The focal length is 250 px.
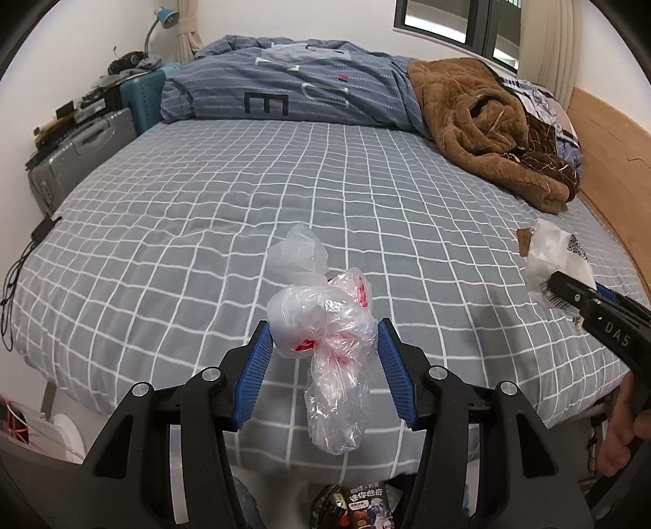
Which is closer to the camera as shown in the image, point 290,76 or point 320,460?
point 320,460

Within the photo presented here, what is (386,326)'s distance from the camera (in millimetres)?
107

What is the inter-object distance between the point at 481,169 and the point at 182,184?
74.5 centimetres

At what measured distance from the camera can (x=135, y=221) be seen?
32.5 cm

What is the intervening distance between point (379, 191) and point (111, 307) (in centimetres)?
45.4

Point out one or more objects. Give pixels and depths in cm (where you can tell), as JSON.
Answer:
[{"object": "wooden headboard", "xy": [610, 134]}, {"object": "grey checked sheet", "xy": [244, 204], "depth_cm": 36.9}, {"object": "blue striped duvet", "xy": [293, 81], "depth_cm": 64.3}]

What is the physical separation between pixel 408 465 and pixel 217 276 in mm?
284

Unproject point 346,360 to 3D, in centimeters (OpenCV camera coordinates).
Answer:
(1.1, 4.3, 11.0)

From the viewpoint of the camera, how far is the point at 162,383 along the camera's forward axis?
18.6cm

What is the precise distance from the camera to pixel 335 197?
400mm

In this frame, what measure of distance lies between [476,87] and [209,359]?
103.4cm

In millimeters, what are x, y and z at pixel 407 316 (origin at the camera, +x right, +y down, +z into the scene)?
(91, 53, 257)

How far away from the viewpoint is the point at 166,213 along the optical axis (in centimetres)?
34.6

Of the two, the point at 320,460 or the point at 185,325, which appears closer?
the point at 320,460

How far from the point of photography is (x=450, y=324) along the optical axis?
248 millimetres

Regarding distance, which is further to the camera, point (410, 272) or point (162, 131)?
point (162, 131)

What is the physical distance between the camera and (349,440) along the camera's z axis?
105 millimetres

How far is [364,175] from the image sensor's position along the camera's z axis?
480 mm
